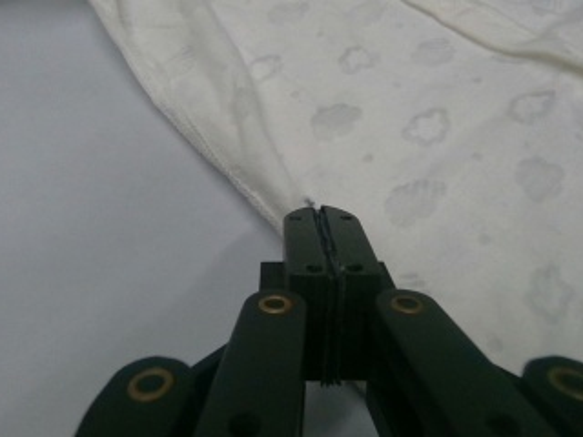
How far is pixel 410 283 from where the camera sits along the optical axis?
10.8 centimetres

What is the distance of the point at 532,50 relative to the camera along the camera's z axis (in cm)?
17.5

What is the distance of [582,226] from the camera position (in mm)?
119

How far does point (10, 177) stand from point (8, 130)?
0.02 metres

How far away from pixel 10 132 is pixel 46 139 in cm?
1.6

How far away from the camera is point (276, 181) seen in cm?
12.5

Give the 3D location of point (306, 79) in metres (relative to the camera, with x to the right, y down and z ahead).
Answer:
(0.006, -0.059, 0.167)

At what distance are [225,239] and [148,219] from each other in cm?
3.4

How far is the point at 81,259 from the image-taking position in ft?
0.41

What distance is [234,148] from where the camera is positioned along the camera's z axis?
0.14 m

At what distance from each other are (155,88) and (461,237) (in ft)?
0.41

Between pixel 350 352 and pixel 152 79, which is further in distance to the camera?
pixel 152 79

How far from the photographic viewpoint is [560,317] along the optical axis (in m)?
0.10

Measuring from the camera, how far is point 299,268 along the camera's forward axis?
0.258 feet

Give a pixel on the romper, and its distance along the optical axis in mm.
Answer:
[439,137], 149 mm

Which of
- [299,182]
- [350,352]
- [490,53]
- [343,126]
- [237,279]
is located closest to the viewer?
[350,352]

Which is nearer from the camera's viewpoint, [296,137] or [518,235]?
[518,235]

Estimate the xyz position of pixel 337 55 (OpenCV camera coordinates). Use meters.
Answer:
(0.020, -0.071, 0.172)
